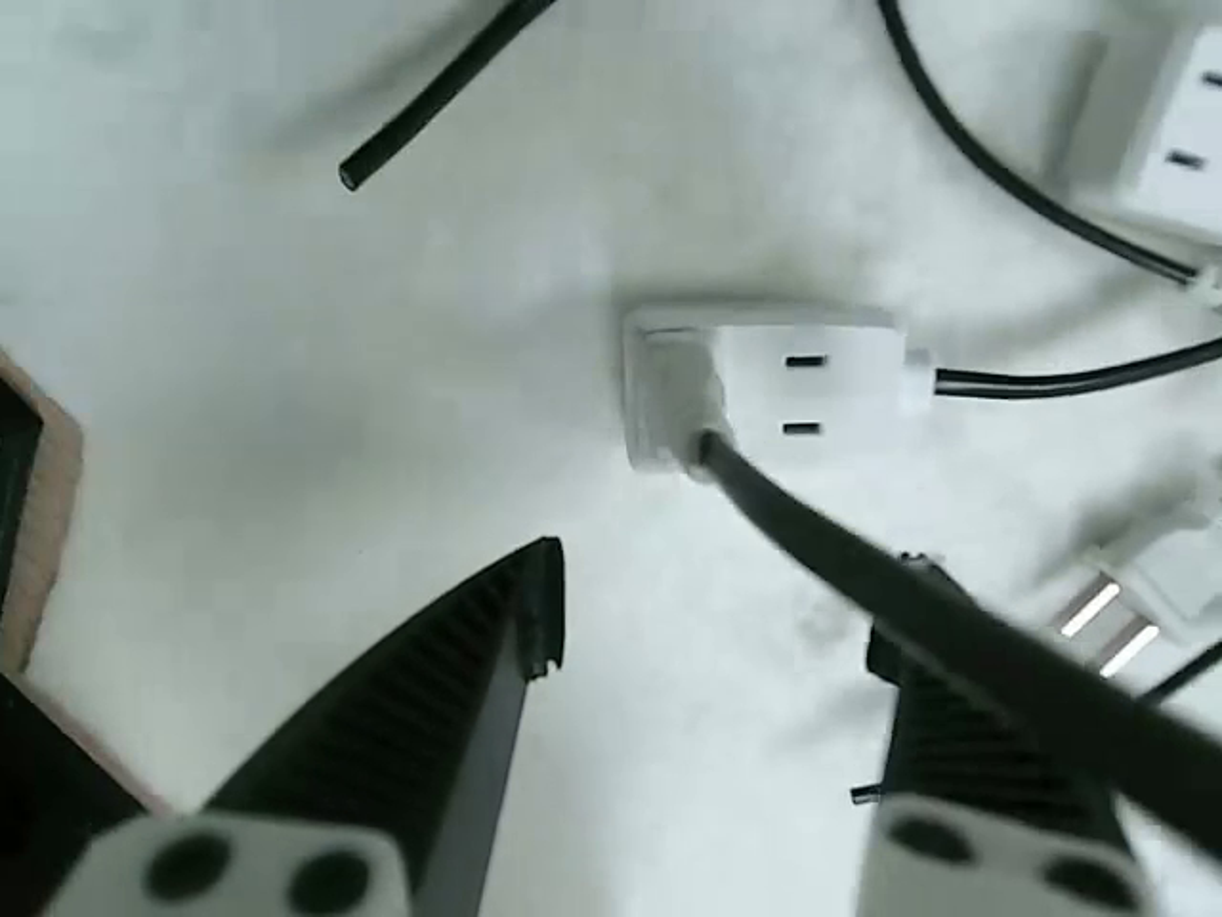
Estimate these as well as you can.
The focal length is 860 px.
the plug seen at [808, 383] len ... 6 cm
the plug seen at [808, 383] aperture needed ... 3 cm
